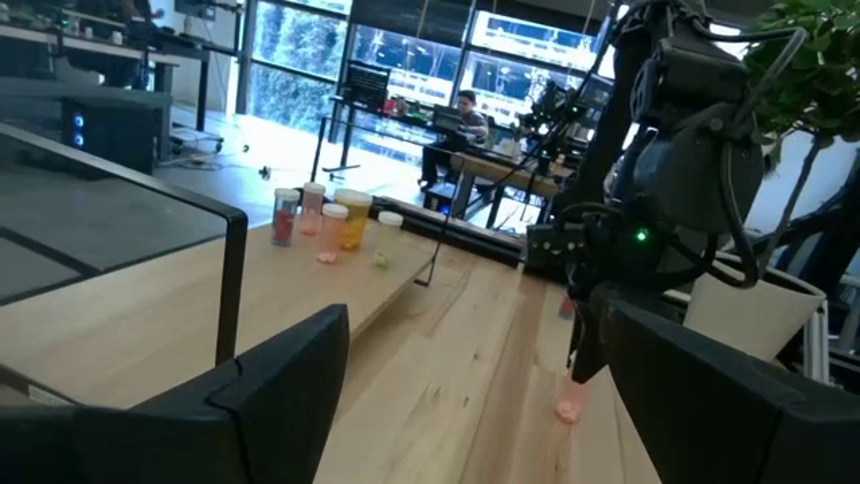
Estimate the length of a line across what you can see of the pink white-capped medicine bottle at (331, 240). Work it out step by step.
Real size ≈ 6.7 cm
Opposite edges: (329, 264), (336, 204)
Size in pixels = √((336 − 329)² + (264 − 204)²) = 60 px
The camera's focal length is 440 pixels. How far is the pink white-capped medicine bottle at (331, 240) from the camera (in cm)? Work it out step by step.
Depth = focal length × real size ÷ size in pixels = 440 × 6.7 ÷ 60 = 49.1 cm
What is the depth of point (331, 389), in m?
0.092
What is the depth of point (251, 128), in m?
3.972
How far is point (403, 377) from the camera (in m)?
0.398
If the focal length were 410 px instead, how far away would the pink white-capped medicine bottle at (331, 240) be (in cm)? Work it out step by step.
Depth = focal length × real size ÷ size in pixels = 410 × 6.7 ÷ 60 = 45.8 cm
